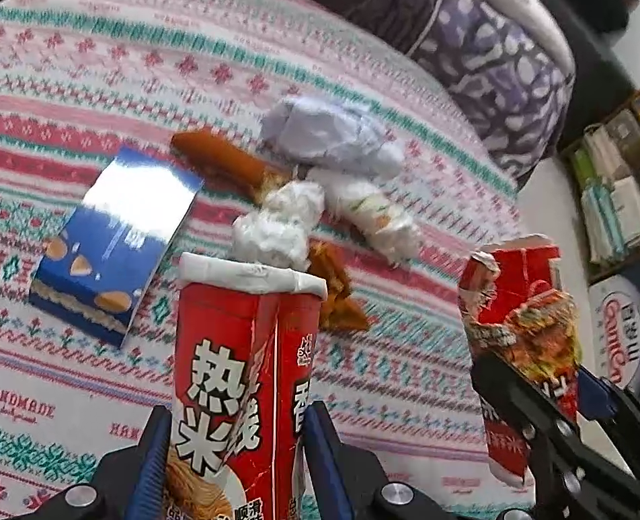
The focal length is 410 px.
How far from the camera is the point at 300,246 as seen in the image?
23.2cm

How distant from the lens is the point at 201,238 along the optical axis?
0.238 metres

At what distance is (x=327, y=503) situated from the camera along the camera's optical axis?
0.268 feet

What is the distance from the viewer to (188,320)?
0.290ft

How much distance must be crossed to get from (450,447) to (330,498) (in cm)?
21.5

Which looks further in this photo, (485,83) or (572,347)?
(485,83)

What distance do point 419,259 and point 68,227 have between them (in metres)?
0.240

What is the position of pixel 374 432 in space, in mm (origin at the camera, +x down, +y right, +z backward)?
(103, 37, -237)

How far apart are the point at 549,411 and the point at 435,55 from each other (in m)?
0.477

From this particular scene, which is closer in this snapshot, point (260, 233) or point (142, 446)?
point (142, 446)

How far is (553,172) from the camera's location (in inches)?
45.82

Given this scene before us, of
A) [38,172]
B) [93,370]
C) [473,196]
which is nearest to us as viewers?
[93,370]

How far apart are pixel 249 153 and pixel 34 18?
0.237 metres

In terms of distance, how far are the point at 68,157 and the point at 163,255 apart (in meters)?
0.097

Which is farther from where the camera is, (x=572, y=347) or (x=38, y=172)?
(x=38, y=172)

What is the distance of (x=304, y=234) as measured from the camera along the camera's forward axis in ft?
0.778

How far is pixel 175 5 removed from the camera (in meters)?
0.315

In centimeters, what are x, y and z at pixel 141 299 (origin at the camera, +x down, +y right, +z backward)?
(1.9, -9.1, -19.7)

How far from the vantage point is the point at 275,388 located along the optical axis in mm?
98

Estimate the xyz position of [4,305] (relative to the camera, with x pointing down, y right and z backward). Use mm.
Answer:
(19, -163, -169)

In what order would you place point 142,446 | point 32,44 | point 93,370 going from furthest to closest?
point 32,44 > point 93,370 > point 142,446

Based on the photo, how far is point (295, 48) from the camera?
1.143ft

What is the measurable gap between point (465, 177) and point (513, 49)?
0.267m
